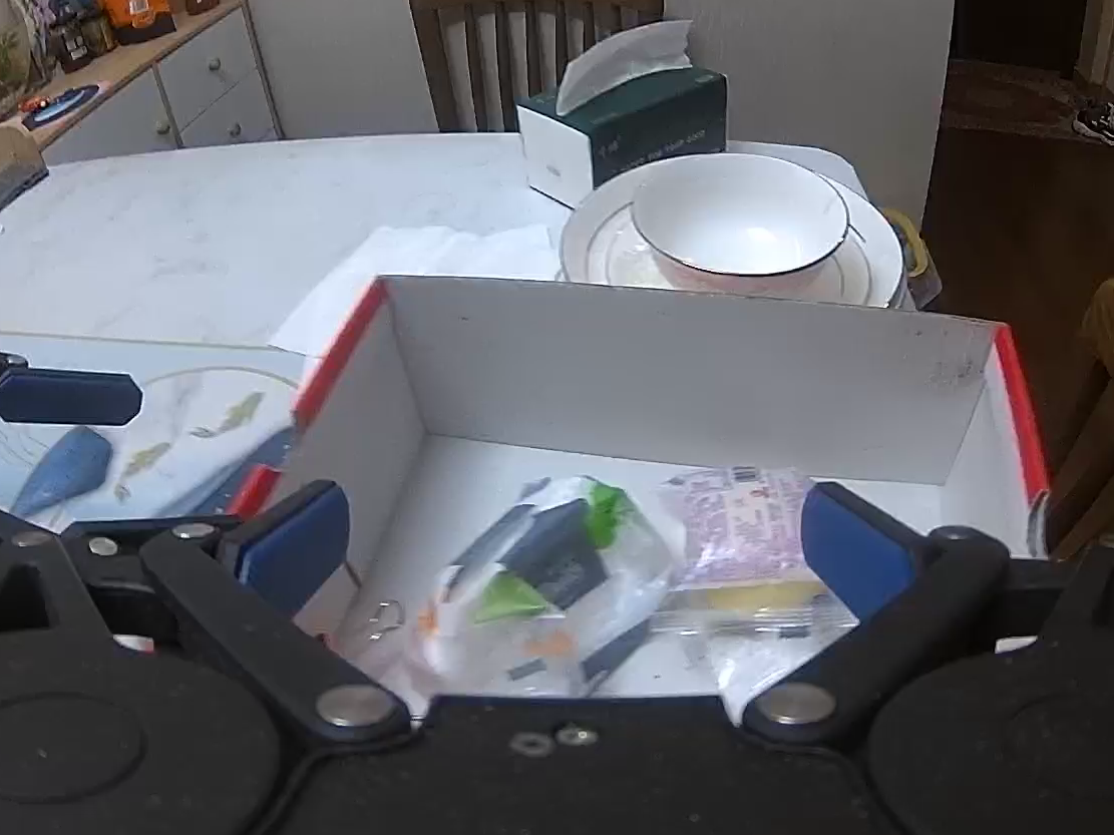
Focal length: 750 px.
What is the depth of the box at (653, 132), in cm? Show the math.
Real size ≈ 16.2 cm
Opposite edges: (524, 155), (725, 120)
Size in the image = √((725 − 524)² + (155 − 120)²) = 204 px
Distance from the camera = focal length × real size ÷ size in the image = 750 × 16.2 ÷ 204 = 59.6 cm
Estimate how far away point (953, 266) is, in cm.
165.8
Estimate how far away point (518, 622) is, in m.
0.261
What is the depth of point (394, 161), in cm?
65.7
